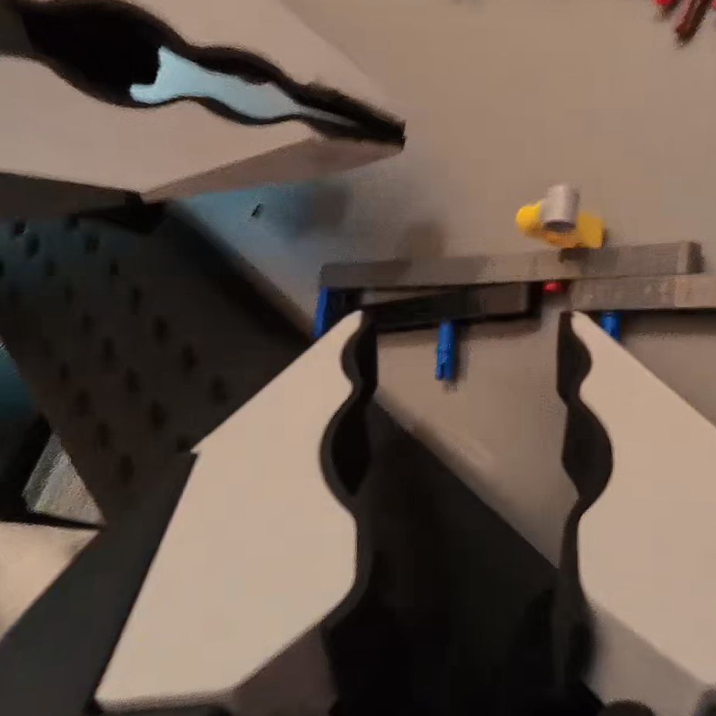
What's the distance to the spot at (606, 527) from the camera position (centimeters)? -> 7.5 cm
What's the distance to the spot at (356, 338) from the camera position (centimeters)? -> 12.3 cm
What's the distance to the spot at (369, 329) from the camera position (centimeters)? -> 12.7 cm
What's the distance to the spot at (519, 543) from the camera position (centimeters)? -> 14.7 cm
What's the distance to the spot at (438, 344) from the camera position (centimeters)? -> 17.4 cm
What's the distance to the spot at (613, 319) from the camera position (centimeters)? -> 14.3 cm
